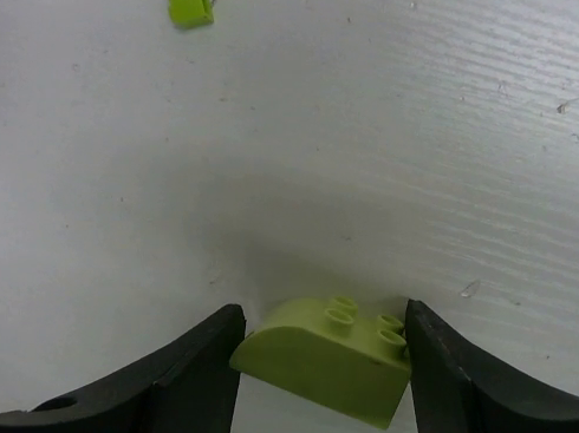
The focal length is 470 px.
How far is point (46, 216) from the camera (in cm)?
16.5
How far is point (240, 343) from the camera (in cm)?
12.7
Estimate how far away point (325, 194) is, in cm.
15.0
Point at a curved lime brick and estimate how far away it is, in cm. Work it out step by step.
Pixel: (320, 372)
Endpoints: (266, 318), (410, 375)
Apparent size = √((410 − 266)² + (375 − 318)²) = 155 px
Real size ≈ 4.3 cm
Depth = focal length × real size / apparent size = 470 × 4.3 / 155 = 13.0 cm
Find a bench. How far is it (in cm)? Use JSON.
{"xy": [493, 143], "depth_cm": 14.1}
